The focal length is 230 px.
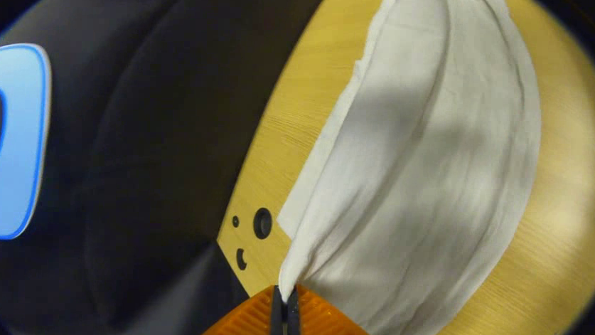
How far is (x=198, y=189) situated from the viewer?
1.138 ft

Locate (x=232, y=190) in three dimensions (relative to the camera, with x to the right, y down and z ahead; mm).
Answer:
(-121, 46, 405)

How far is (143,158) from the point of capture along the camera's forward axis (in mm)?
260

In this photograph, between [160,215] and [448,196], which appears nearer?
[448,196]

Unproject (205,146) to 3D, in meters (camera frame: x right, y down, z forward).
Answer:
(-0.142, -0.039, 0.330)

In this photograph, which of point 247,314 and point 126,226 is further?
point 126,226

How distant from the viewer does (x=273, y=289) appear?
128 millimetres

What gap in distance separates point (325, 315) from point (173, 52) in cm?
34.8

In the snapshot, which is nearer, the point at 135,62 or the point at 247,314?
the point at 247,314

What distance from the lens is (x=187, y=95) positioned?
277 mm

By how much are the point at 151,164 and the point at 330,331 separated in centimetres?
30.7

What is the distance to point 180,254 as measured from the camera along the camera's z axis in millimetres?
350

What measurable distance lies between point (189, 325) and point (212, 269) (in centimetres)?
15.5

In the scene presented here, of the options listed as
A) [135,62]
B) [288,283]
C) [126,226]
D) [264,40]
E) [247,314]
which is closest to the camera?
[247,314]

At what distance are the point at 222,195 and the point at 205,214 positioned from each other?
1.96 inches

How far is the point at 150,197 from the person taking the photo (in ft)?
0.928

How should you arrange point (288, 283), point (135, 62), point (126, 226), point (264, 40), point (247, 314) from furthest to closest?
point (264, 40) > point (126, 226) > point (135, 62) > point (288, 283) > point (247, 314)

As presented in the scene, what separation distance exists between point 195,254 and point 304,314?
36.6 cm

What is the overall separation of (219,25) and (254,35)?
0.212 feet

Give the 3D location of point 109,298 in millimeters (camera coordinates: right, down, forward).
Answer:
(-343, 259, 236)

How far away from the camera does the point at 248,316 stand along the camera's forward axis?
9.0 centimetres

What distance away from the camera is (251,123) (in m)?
0.378

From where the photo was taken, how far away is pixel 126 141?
23.5 centimetres
